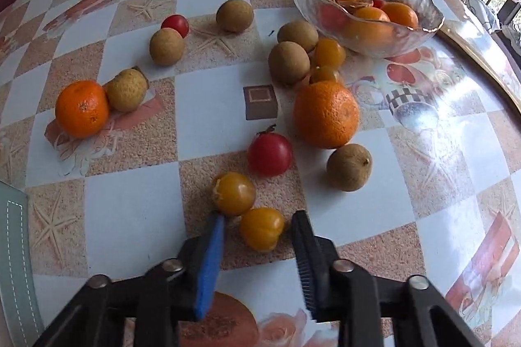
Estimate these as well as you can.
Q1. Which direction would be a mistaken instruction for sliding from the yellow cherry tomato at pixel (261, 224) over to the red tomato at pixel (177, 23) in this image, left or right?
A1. right

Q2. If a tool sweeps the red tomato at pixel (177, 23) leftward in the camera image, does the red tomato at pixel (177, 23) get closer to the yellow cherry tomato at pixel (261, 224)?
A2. no

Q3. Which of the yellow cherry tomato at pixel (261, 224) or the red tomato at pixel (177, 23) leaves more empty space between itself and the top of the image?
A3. the yellow cherry tomato

